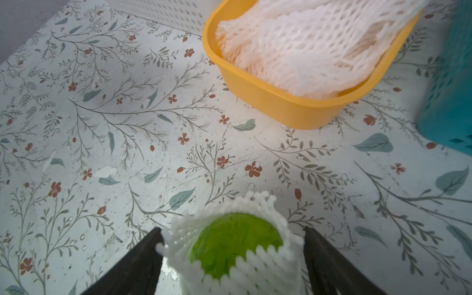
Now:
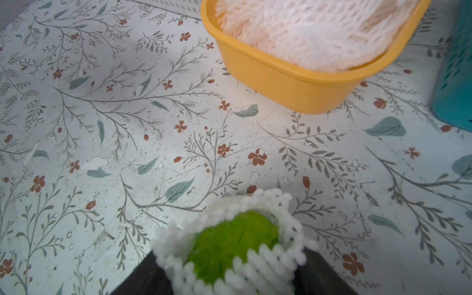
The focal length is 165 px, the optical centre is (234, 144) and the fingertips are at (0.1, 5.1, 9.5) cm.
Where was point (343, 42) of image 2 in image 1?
[328, 70]
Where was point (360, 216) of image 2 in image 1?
[347, 227]
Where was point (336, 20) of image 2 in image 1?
[324, 47]
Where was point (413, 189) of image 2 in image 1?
[397, 203]
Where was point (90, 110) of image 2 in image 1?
[102, 121]
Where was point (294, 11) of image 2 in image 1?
[285, 39]
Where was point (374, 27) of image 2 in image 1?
[358, 55]
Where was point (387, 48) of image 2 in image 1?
[370, 75]
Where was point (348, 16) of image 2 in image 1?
[336, 43]
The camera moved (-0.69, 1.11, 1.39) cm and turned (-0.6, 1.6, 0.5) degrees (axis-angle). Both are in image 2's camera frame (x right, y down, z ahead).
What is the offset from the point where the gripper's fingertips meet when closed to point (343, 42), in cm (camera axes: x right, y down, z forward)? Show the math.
Same point in image 1: (328, 70)
Lens distortion: small
With the camera's turn undone = (328, 70) rotated by (0.6, -1.6, -0.5) degrees = (322, 68)
Disparity in y = 68 - 42 = 26 px
Pixels from centre = 68 - 144 = -76 px
Depth = (focal length * move down - pixels from centre * move ahead) / disparity = (165 * 1.11 - (-76) * 1.39) / 26 = (183.15 - (-105.64)) / 26 = 288.79 / 26 = 11.1 cm
Right of the camera: about 7.4 cm
Down from the camera: about -6.4 cm
Offset = (right, down, depth) - fingertips = (7.4, -6.4, 11.1) - (0.1, 5.1, 9.5) = (7.3, -11.5, 1.6) cm
Would the fingertips close on that exact spot? no
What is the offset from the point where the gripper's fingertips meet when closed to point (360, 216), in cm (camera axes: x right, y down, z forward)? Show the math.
Same point in image 1: (347, 227)
Lens distortion: small
With the camera's turn undone = (347, 227) rotated by (0.6, -1.6, -0.5) degrees = (340, 222)
Disparity in x = 340 - 360 = -20 px
Pixels from centre = 340 - 234 = 106 px
Depth = (focal length * move right - pixels from centre * move ahead) / disparity = (165 * (-0.69) - 106 * 1.39) / (-20) = (-113.85 - 147.34) / (-20) = -261.19 / (-20) = 13.1 cm
Right of the camera: about 10.1 cm
Down from the camera: about 5.4 cm
Offset = (right, down, depth) - fingertips = (10.1, 5.4, 13.1) - (0.1, 5.1, 9.5) = (10.0, 0.3, 3.6) cm
Would the fingertips close on that exact spot? no
